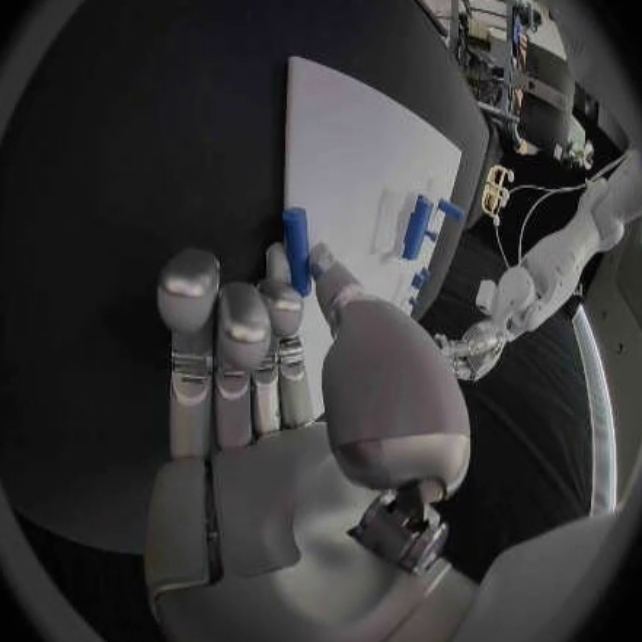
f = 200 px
Give me the depth of point (x=156, y=230). Report lengths in centimeters. Roughly is fine. Just the number. 7
Where along the depth axis is the blue bar at (x=299, y=249), counting from the camera (centimeters)? Roughly is fine. Just the number. 12
quick check: point (x=321, y=127) or point (x=393, y=217) closer to cam? point (x=321, y=127)
which of point (x=238, y=147) and point (x=370, y=238) does the camera see from farther away point (x=370, y=238)
Which is the closer of the two, point (x=280, y=134) or point (x=390, y=270)? point (x=280, y=134)
Length of the straight line joining the blue bar at (x=299, y=249) and point (x=238, y=147) (centimeters)? Roughly is fine. Just the number. 6
